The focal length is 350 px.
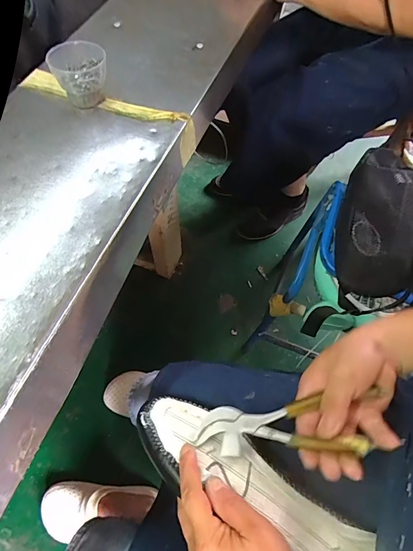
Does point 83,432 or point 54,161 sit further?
point 83,432

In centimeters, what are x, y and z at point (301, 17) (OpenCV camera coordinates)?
(19.2, -52.5, 72.0)

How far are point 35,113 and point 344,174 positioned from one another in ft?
3.883

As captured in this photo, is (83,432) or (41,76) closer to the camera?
(41,76)

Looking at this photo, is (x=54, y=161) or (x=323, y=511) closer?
(x=323, y=511)

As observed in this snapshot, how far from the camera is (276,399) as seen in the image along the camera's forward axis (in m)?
0.406

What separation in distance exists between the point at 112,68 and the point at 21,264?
1.116 ft

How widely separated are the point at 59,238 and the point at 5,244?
2.01 inches

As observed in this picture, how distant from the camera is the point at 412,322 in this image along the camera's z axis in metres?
0.357

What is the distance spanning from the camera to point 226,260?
114.3cm

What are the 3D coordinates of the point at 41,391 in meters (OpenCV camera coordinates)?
(-0.137, 0.096, 0.293)

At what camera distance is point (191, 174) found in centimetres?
132.2

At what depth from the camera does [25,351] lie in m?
0.291

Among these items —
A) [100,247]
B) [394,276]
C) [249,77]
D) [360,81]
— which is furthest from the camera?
[249,77]

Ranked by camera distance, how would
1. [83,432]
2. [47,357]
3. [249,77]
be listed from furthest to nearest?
[83,432]
[249,77]
[47,357]

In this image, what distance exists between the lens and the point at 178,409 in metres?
0.386

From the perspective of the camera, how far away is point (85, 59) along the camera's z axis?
418 millimetres

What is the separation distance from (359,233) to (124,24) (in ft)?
1.550

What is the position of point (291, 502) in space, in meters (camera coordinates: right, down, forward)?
(0.082, 0.217, 0.340)

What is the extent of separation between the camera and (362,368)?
34.6 cm

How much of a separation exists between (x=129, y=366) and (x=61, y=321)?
27.41 inches

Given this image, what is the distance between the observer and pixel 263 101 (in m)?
0.786

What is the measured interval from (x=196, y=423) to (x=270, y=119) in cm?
67.3
